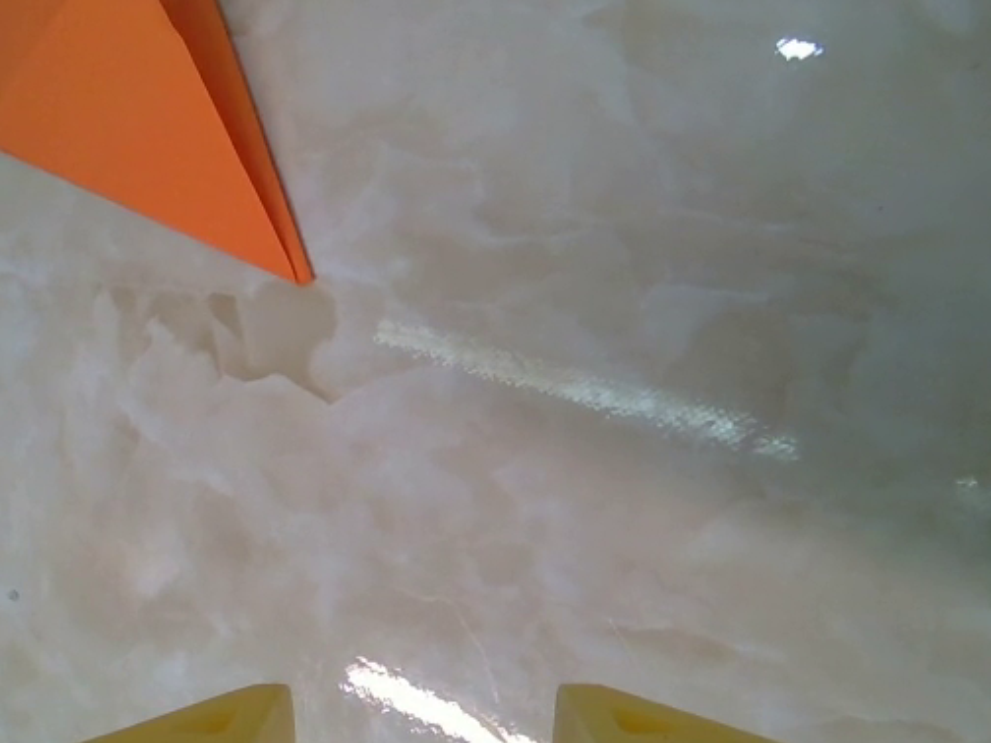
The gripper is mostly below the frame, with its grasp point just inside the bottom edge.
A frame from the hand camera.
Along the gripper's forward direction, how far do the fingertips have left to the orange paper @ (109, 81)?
155 mm
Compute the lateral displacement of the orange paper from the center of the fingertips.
83 mm to the left
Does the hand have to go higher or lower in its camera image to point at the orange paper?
Up
